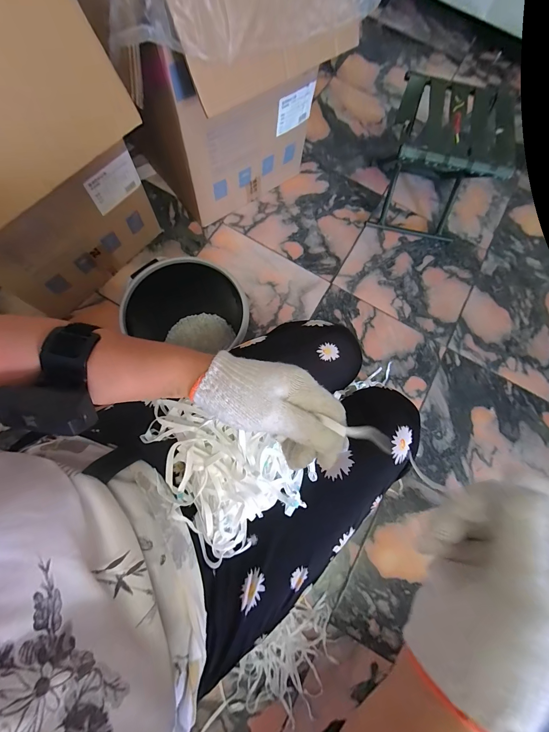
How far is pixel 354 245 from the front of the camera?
3.033 feet

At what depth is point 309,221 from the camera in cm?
94.1

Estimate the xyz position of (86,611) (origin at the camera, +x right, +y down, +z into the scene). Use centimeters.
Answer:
(-14.1, 18.5, 22.2)

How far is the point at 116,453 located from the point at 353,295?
29.74 inches

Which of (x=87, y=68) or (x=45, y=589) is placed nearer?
(x=45, y=589)

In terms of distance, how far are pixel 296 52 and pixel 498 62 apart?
111.5 centimetres

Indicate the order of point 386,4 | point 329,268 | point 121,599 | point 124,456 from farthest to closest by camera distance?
point 386,4 → point 329,268 → point 124,456 → point 121,599

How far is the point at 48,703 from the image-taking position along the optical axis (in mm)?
170

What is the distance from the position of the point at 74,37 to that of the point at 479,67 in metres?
1.450

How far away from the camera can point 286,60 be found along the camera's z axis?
0.555 metres

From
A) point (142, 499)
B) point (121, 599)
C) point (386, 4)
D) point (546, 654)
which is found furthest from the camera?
point (386, 4)

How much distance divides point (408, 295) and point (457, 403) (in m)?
0.341

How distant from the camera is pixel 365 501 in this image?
1.193 ft

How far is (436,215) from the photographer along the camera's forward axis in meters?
0.969

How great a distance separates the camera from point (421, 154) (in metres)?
0.697

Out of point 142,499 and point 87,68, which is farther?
point 87,68

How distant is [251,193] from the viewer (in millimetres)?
903

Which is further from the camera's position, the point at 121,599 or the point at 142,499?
the point at 142,499

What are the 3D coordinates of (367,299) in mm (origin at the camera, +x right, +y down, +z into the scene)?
(280, -201, 885)

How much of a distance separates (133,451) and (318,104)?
50.08 inches

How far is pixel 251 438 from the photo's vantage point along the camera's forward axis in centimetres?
33.6

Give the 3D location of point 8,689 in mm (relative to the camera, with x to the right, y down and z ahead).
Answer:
(-145, 177, 161)

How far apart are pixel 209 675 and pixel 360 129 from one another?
1421 mm
